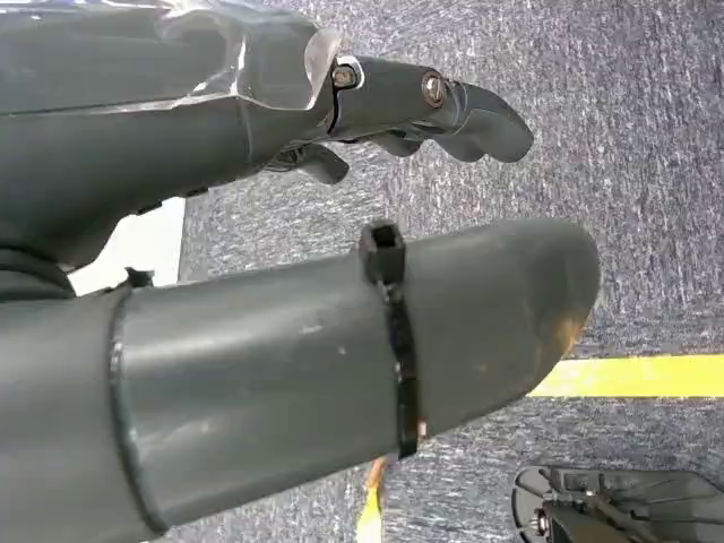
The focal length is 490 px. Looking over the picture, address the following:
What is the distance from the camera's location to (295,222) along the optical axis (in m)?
0.94

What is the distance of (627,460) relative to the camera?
519mm

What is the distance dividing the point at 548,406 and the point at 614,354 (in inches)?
4.13

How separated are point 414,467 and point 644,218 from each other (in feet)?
1.51

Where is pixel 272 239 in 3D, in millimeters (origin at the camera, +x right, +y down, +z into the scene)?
(-176, -64, 981)

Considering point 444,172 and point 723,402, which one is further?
point 444,172

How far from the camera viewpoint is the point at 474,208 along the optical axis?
2.297 feet

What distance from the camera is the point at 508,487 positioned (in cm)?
60.4

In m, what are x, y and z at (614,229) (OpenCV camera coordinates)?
(0.311, -0.052, 0.569)

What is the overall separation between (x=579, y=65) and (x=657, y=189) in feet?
0.69

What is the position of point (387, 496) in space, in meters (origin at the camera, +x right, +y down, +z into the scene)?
(0.039, 0.335, 0.718)

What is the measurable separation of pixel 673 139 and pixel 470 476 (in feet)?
1.63

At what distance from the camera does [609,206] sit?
0.58m

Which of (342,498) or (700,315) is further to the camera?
(342,498)

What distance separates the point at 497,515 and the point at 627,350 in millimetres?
270

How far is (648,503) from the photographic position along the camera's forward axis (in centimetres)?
48.9

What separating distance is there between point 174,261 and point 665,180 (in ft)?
3.51

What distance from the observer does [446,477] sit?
2.174ft

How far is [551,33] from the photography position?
66.5 centimetres

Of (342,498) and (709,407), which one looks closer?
(709,407)

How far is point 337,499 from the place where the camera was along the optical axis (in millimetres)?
779
